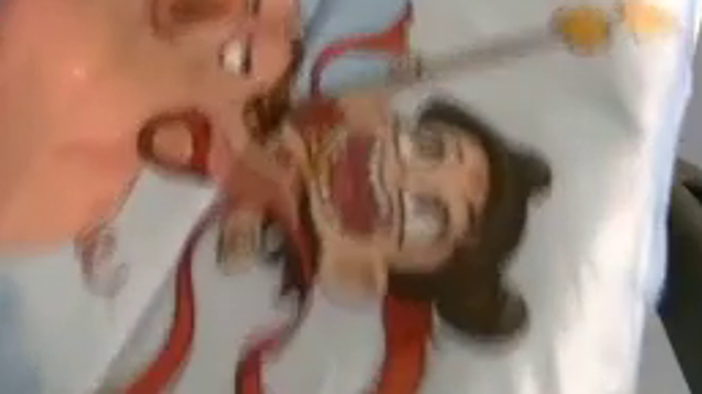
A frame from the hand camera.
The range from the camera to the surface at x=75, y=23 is 3.5 inches.
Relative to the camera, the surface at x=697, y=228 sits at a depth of 4.3 inches.
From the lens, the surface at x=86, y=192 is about 3.0 inches away.
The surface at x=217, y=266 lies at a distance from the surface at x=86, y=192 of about 0.6 inches.
